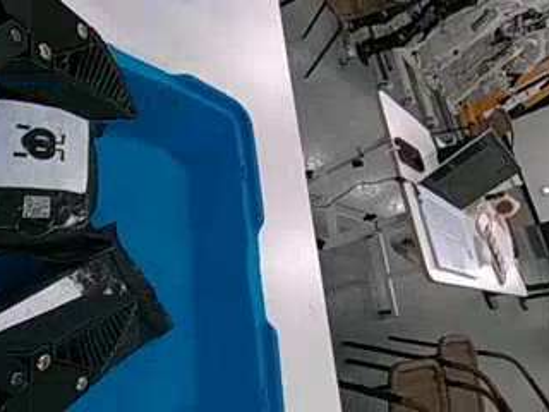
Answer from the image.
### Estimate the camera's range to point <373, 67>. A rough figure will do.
~11 feet

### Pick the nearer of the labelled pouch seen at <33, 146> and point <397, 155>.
the labelled pouch seen at <33, 146>

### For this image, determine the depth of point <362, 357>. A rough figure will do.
~6 feet

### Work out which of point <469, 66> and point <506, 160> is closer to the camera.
point <506, 160>

